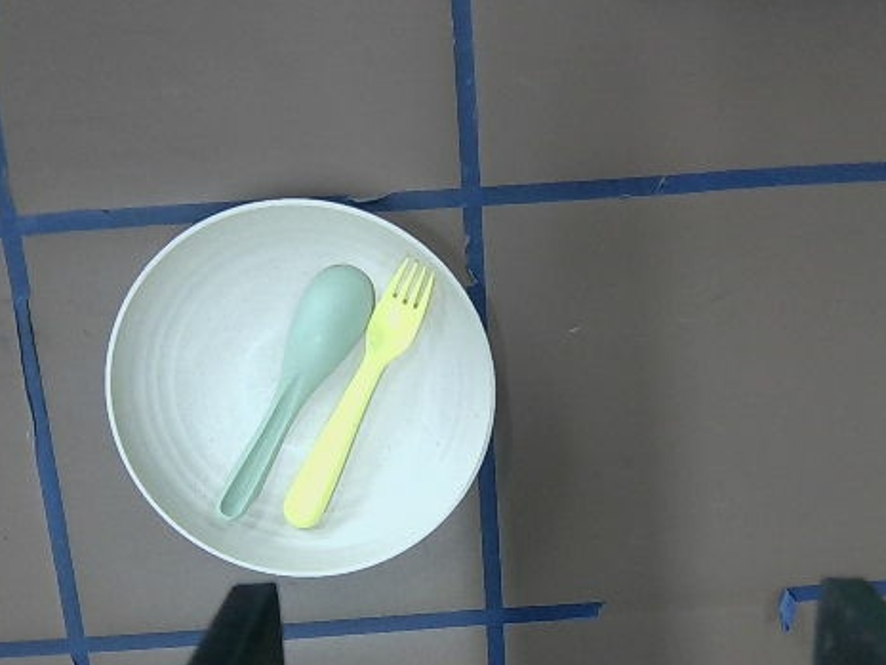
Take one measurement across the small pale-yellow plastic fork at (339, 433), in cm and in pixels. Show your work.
Real size ≈ 15.9 cm
Edges: (293, 525), (424, 264)
Apparent size = √((424 - 293)² + (525 - 264)²) = 292 px
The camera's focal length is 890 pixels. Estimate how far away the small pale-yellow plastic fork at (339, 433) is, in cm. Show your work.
Depth = focal length · real size / apparent size = 890 · 15.9 / 292 = 48.5 cm
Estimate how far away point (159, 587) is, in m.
0.509
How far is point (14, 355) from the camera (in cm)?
47.7
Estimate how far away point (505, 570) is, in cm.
51.1
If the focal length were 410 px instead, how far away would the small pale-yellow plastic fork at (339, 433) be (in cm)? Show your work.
Depth = focal length · real size / apparent size = 410 · 15.9 / 292 = 22.3 cm
